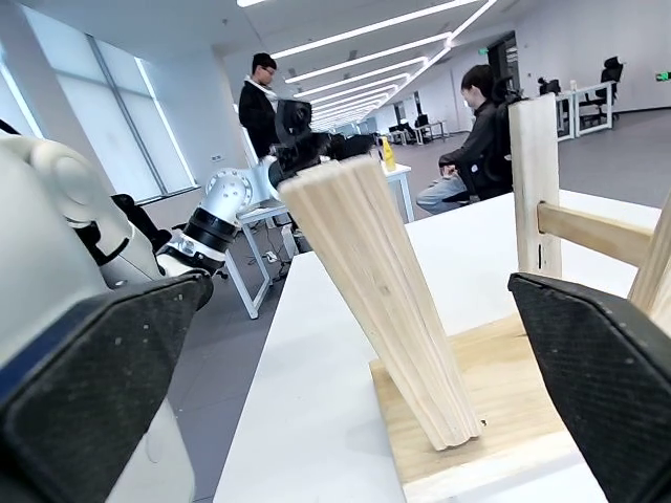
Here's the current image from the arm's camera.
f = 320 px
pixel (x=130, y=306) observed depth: 7 cm
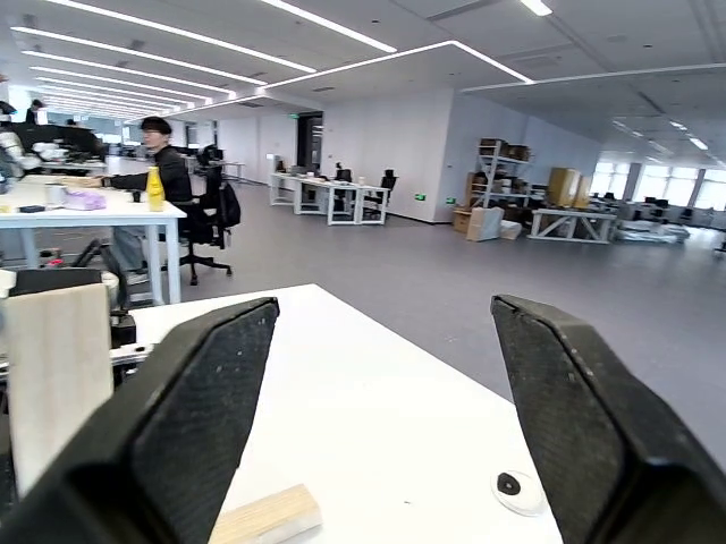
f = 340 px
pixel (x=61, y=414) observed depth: 16 cm
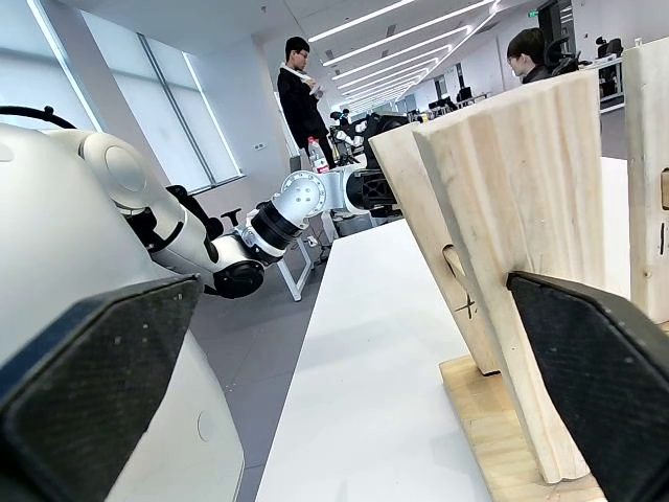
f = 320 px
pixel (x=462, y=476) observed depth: 23 cm
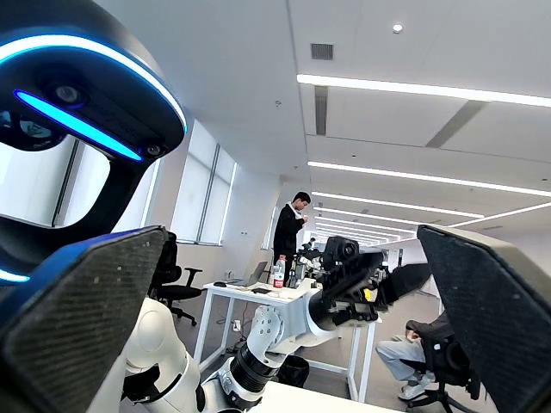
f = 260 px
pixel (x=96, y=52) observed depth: 11 cm
